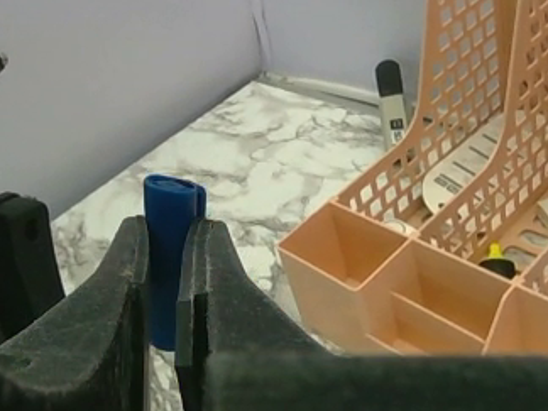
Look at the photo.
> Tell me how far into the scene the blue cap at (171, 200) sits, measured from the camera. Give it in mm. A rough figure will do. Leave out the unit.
138
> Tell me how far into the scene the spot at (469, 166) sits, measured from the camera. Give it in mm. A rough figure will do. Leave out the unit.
626
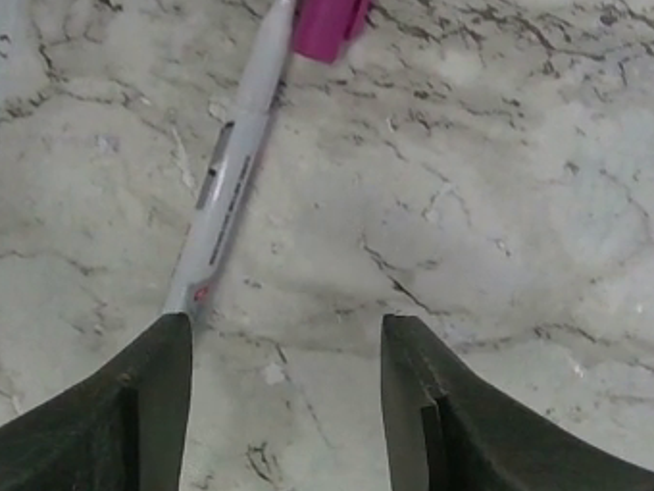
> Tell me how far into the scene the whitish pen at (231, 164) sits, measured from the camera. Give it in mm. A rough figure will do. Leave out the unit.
184
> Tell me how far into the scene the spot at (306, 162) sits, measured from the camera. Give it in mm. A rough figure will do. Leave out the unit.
190
